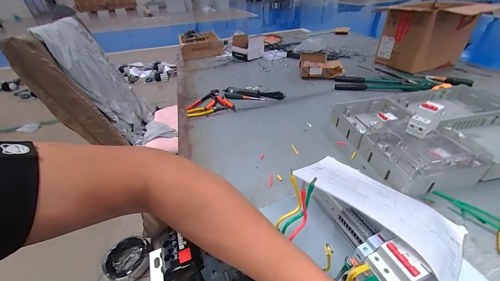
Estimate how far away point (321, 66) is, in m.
1.078
